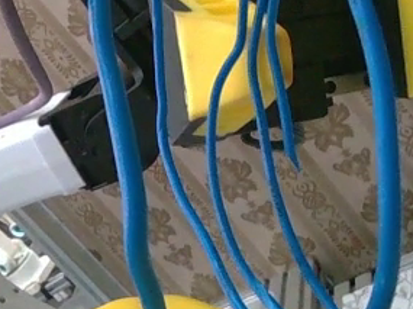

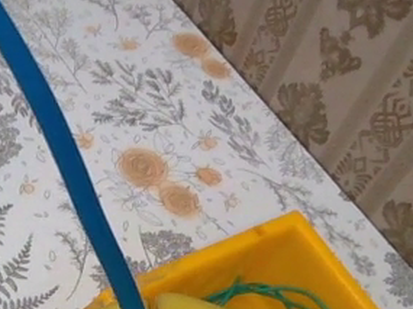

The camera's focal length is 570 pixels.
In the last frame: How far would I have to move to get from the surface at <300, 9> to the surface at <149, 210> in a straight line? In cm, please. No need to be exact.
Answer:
22
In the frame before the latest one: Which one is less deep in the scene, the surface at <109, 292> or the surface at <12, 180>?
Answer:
surface at <12, 180>
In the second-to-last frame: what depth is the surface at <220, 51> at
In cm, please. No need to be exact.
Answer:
17
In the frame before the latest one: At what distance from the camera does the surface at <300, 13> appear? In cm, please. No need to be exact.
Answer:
24
